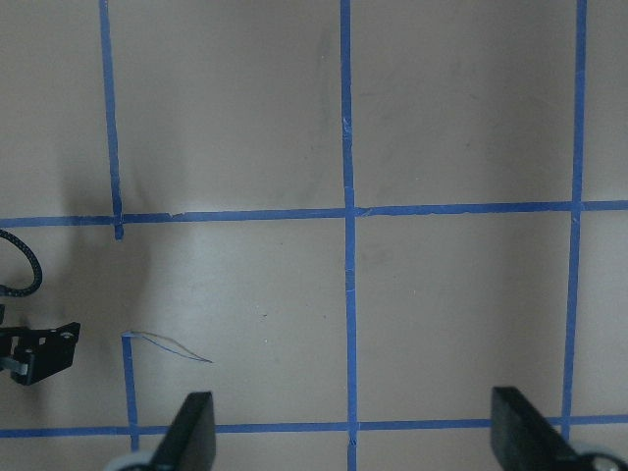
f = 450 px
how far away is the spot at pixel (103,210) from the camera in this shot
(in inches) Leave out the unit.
18.9
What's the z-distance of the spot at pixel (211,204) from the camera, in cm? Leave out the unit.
48.1
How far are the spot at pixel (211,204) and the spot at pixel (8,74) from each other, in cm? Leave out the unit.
24.7
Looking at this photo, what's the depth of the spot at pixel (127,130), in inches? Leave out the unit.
18.6
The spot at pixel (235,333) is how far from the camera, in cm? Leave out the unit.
49.8
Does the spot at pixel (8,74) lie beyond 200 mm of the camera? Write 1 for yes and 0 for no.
1
